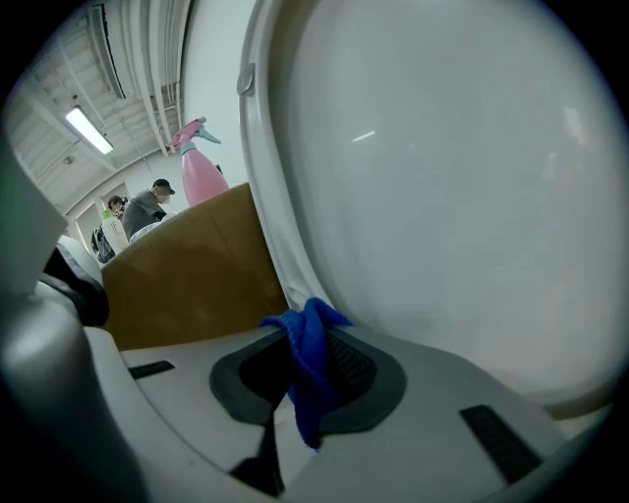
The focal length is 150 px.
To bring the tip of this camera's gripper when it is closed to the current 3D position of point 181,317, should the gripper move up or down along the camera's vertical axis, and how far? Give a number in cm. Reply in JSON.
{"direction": "down", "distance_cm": 2.4}

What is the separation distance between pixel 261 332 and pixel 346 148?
0.111m

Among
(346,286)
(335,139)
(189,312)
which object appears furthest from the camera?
(189,312)

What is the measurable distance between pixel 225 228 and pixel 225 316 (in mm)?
108

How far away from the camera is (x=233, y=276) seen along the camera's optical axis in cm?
16.2

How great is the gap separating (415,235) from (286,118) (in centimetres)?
9.9

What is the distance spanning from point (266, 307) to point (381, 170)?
20.4 cm

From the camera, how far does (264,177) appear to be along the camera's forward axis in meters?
0.120

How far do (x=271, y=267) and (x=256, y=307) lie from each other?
0.189ft

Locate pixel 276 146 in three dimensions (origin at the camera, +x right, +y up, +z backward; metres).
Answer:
(-0.026, 0.073, -0.090)

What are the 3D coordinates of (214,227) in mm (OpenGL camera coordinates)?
(-106, 24, -142)

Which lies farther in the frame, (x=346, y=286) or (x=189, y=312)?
(x=189, y=312)

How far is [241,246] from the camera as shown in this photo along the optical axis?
0.537ft

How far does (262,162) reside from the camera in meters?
0.110

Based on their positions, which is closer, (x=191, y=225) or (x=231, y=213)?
(x=191, y=225)

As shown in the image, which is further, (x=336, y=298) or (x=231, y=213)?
(x=231, y=213)

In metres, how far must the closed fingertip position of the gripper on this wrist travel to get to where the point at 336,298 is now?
0.036

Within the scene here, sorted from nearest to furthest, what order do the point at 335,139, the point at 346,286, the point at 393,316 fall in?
the point at 335,139, the point at 393,316, the point at 346,286

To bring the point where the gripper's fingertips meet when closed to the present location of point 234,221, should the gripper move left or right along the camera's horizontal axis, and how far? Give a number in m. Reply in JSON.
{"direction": "left", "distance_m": 0.082}

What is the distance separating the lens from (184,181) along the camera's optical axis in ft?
0.701

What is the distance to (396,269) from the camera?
0.231 ft

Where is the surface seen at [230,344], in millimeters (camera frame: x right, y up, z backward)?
(-41, -47, -61)

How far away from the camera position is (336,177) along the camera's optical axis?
7.3cm

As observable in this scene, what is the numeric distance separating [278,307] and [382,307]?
15.9 centimetres

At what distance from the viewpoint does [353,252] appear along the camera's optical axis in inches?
3.50

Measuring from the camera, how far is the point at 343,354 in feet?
0.244

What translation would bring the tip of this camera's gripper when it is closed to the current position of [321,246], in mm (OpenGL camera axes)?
(13, 56, -2)
